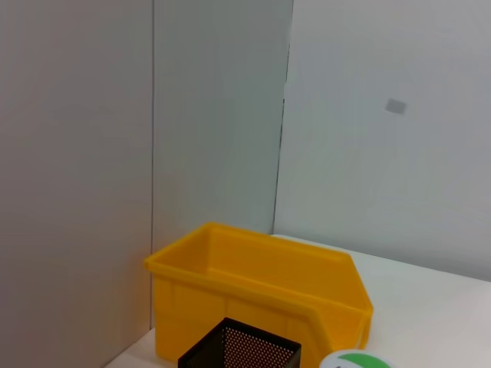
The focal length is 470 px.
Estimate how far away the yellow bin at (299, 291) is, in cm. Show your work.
True size ≈ 24.0 cm
Edge pixels: (154, 290), (369, 301)
Size in the image = √((369 − 154)² + (301 − 290)²) = 215 px
Depth = focal length × true size ÷ size in the image = 470 × 24.0 ÷ 215 = 52.5 cm
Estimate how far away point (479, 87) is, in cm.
74.5
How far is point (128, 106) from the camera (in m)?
0.467
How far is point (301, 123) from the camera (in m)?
0.860
